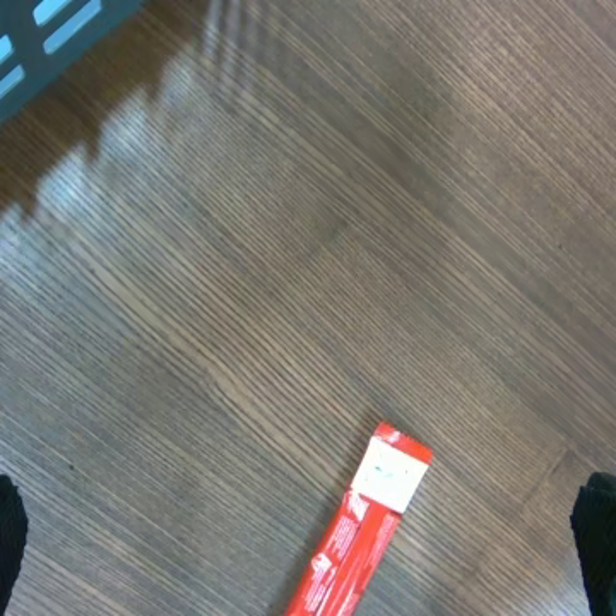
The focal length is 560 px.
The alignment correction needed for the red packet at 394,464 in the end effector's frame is 44mm right and 106mm down.
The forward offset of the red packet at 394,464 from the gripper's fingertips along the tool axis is 130mm.
